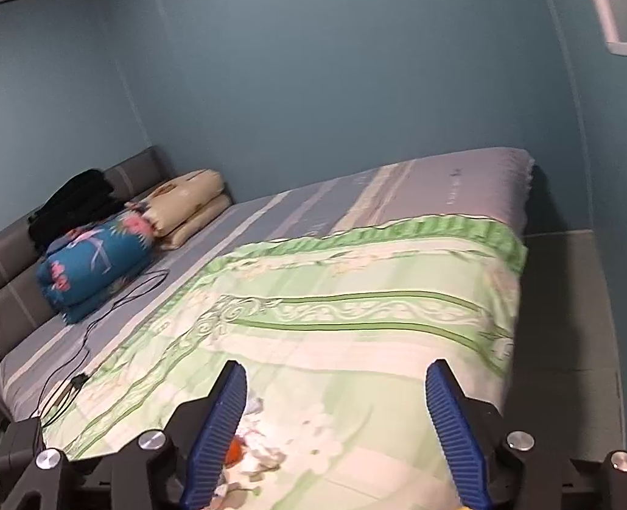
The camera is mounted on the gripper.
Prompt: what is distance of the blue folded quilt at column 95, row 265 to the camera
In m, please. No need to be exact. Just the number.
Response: 1.57

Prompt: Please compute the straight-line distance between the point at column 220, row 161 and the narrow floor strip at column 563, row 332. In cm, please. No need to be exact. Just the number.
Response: 216

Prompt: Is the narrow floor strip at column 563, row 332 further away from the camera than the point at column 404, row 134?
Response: no

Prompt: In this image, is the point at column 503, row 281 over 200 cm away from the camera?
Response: no

